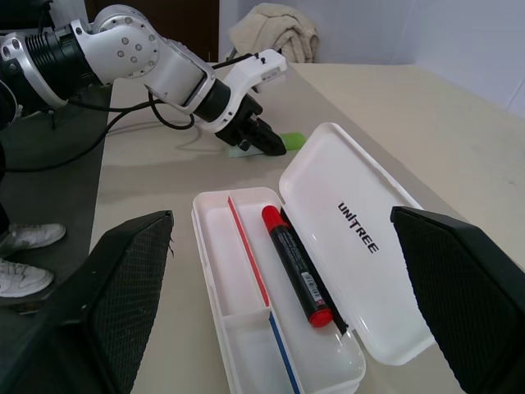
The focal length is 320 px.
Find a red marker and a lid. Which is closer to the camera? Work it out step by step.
Red marker: pixel (317, 312), depth ~ 22.8 cm
Lid: pixel (340, 196), depth ~ 26.5 cm
Comparison: 22.8 < 26.5
Closer to the camera: red marker
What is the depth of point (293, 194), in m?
0.311
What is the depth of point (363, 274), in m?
0.231
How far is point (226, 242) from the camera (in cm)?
30.1
